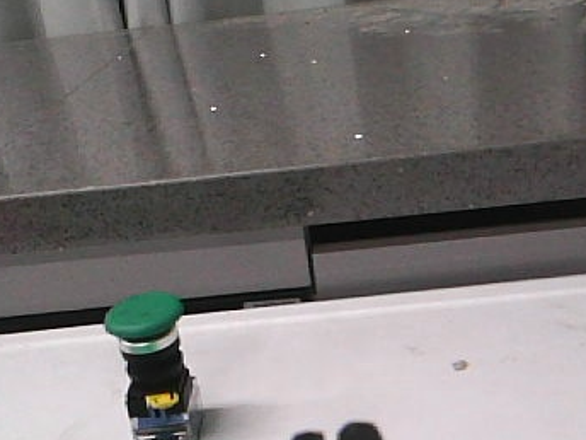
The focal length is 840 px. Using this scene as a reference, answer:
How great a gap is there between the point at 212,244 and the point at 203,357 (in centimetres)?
7.7

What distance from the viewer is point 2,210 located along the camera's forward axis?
533mm

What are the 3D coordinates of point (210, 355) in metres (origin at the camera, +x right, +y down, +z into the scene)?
(-0.051, 0.083, 0.513)

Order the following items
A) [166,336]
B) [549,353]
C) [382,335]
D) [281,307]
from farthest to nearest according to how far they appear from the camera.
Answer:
1. [281,307]
2. [382,335]
3. [549,353]
4. [166,336]

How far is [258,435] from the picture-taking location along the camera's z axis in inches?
17.05

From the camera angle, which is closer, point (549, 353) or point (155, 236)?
point (549, 353)

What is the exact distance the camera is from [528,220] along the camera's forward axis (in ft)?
1.805

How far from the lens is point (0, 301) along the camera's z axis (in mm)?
577

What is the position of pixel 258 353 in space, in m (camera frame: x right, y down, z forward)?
(-0.021, 0.081, 0.508)

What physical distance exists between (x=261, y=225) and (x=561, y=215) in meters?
0.197

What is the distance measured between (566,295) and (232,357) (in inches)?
8.40

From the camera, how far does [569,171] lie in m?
0.510

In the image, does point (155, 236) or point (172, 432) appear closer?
point (172, 432)

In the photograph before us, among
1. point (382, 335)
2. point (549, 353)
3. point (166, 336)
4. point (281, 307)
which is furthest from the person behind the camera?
point (281, 307)

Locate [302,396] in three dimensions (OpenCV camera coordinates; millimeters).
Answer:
(5, 98, 460)

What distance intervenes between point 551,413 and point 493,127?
0.667 feet

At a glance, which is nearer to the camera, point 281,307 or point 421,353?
point 421,353

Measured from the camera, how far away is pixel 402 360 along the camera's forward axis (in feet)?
1.576

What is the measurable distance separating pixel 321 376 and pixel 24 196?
0.711ft

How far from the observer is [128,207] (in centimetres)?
53.1

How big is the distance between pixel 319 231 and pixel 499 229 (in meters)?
0.119

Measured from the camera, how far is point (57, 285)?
57.0cm

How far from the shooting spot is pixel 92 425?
1.520ft
